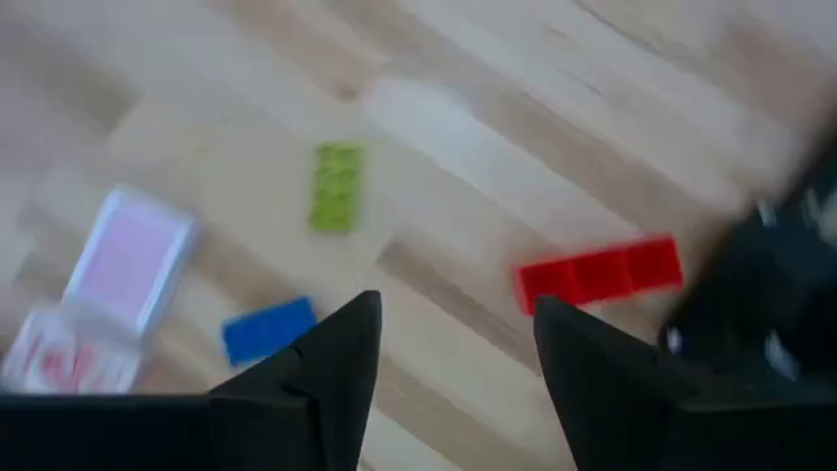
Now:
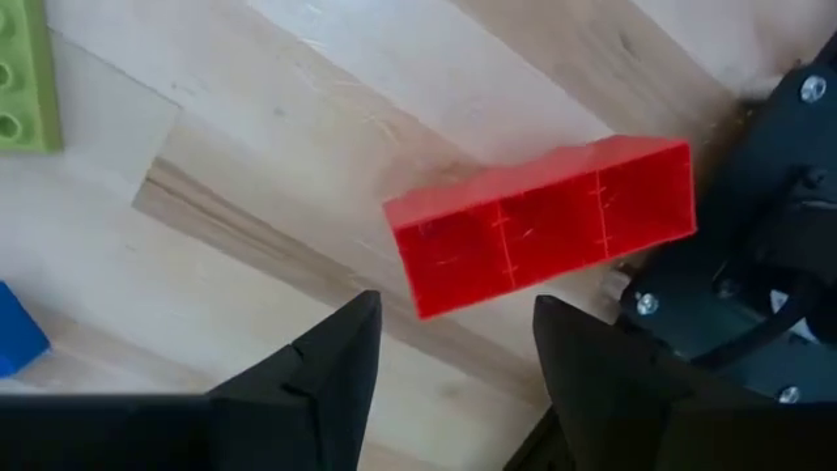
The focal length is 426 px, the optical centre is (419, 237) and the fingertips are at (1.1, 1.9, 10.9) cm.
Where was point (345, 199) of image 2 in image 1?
[486, 266]
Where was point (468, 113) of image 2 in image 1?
[555, 221]
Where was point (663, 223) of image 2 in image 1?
[663, 276]
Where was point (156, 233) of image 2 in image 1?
[385, 278]
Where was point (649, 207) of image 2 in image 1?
[658, 267]
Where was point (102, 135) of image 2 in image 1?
[371, 226]
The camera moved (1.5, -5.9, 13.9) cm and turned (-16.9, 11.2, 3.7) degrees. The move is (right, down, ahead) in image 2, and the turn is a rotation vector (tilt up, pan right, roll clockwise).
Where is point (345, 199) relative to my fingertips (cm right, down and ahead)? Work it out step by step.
Match in image 1: (486, 266)
Lens distortion: small
Corrected for the turn = (486, 266) rotated by (16.9, -11.2, -3.7) degrees = (400, 137)
Disparity in y = 137 - 199 = -62 px
Pixels from centre = 137 - 237 = -100 px
Depth = (focal length * move down - pixels from centre * move ahead) / disparity = (426 * (-5.9) - (-100) * 13.9) / (-62) = (-2513.4 - (-1390)) / (-62) = -1123.4 / (-62) = 18.1 cm
Right of the camera = (x - centre x) * depth / focal length = (345 - 419) * 18.1 / 426 = -3.1 cm
Down from the camera = (y - centre y) * depth / focal length = (199 - 237) * 18.1 / 426 = -1.6 cm
Offset = (right, down, depth) - fingertips = (-3.1, -1.6, 18.1) - (1.1, 1.9, 10.9) = (-4.2, -3.5, 7.2) cm
Would closing now pinch that exact spot? no
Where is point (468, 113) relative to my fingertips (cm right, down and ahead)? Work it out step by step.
Match in image 1: (555, 221)
Lens distortion: small
Corrected for the turn = (555, 221) rotated by (16.9, -11.2, -3.7) degrees = (467, 87)
Disparity in y = 87 - 113 = -26 px
Pixels from centre = 87 - 237 = -150 px
Depth = (focal length * move down - pixels from centre * move ahead) / disparity = (426 * (-5.9) - (-150) * 13.9) / (-26) = (-2513.4 - (-2085)) / (-26) = -428.4 / (-26) = 16.5 cm
Right of the camera = (x - centre x) * depth / focal length = (468 - 419) * 16.5 / 426 = 1.9 cm
Down from the camera = (y - centre y) * depth / focal length = (113 - 237) * 16.5 / 426 = -4.8 cm
Offset = (right, down, depth) - fingertips = (1.9, -4.8, 16.5) - (1.1, 1.9, 10.9) = (0.8, -6.7, 5.6) cm
Would closing now pinch that exact spot? no
